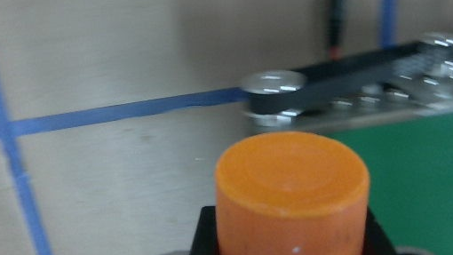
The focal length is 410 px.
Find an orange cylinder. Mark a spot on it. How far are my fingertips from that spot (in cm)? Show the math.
Where the fingertips would meet: at (283, 227), depth ≈ 16.0 cm
Orange cylinder: at (293, 188), depth ≈ 11.6 cm
Forward = object depth - fingertip depth = 11.6 - 16.0 = -4.4 cm
Right of the fingertips ≈ 0.0 cm
Down from the fingertips ≈ -2.7 cm
Distance = sqrt(forward^2 + right^2 + down^2) = sqrt((-4.4)^2 + 0.0^2 + (-2.7)^2) = 5.2 cm
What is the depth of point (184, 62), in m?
0.252
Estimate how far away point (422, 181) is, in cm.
21.4
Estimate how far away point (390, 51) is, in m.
0.232
